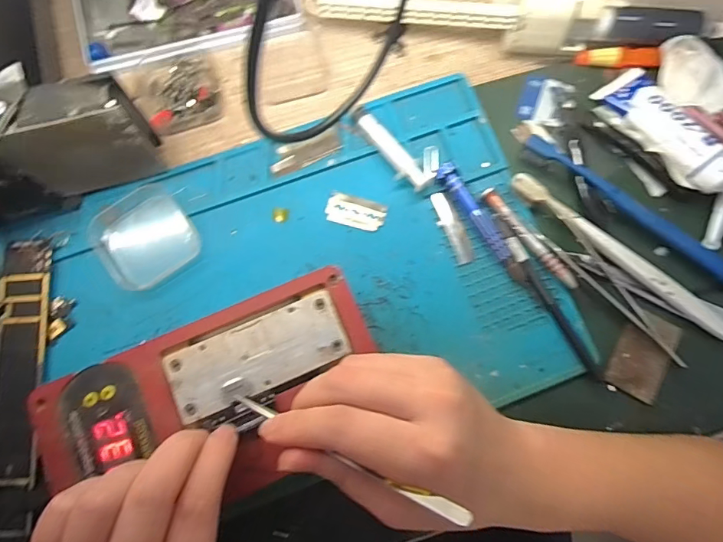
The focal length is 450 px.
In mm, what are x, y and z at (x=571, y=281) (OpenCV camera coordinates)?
(150, 7, 320)

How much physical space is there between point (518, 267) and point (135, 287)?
270mm

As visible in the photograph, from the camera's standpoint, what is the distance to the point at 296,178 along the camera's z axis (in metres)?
0.345

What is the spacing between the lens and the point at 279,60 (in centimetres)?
37.1

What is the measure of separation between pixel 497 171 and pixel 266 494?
0.282 metres

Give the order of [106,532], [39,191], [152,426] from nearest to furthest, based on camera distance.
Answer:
1. [106,532]
2. [152,426]
3. [39,191]

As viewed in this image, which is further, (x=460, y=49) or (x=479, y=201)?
(x=460, y=49)

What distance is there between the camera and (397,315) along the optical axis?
0.323 metres

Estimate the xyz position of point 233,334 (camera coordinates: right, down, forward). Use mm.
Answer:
(-74, 37, 260)

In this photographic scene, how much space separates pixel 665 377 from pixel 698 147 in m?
0.167

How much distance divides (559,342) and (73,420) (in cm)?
31.1

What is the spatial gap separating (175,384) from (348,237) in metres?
0.154

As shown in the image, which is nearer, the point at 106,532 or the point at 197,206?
the point at 106,532

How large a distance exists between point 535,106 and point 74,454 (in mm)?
396

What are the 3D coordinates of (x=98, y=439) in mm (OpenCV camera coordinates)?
(-147, 94, 250)

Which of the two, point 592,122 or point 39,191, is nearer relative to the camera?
point 39,191

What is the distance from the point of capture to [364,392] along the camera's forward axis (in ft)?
0.668

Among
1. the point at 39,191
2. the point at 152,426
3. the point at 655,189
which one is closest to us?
the point at 152,426

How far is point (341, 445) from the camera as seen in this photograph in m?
0.196

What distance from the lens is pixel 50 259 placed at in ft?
1.060

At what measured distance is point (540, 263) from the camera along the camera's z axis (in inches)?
12.94

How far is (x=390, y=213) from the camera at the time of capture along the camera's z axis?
337mm

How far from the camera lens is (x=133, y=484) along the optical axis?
19.5 centimetres
